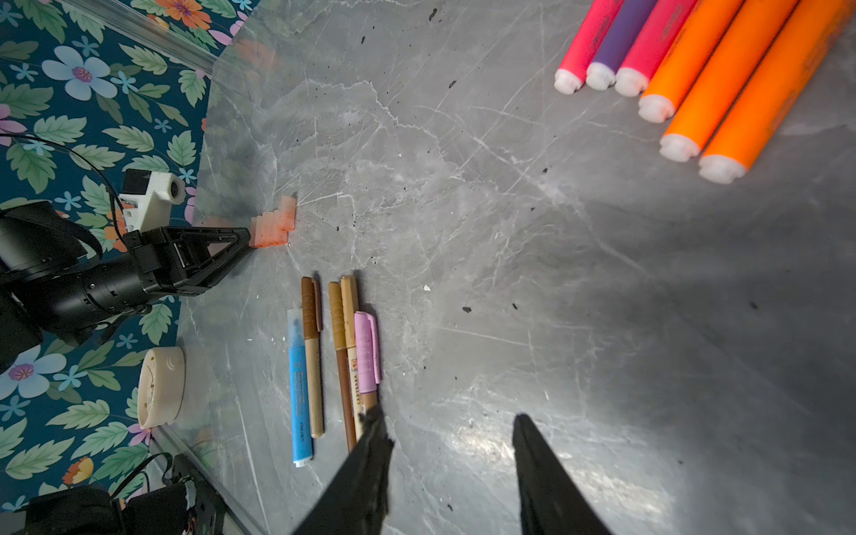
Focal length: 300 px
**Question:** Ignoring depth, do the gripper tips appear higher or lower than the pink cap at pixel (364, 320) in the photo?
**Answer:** lower

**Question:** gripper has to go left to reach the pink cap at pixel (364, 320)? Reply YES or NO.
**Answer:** YES

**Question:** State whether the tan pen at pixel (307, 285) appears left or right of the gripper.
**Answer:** left

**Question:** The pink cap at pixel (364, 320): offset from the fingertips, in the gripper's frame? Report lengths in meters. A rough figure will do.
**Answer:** 0.06 meters left, then 0.06 meters down, then 0.13 meters forward

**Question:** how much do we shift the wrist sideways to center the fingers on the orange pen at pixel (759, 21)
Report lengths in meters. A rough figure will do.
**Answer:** 0.12 meters right

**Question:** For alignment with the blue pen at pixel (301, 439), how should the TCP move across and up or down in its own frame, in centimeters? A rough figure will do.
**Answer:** 13 centimeters left, then 17 centimeters down

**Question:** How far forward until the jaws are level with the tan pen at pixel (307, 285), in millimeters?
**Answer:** about 191 millimeters

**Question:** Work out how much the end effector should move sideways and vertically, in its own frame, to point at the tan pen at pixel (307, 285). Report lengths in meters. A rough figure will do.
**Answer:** 0.13 meters left, then 0.06 meters down

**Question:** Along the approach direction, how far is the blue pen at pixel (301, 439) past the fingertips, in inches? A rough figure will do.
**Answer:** about 4 inches

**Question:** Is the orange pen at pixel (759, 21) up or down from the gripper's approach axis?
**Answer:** up

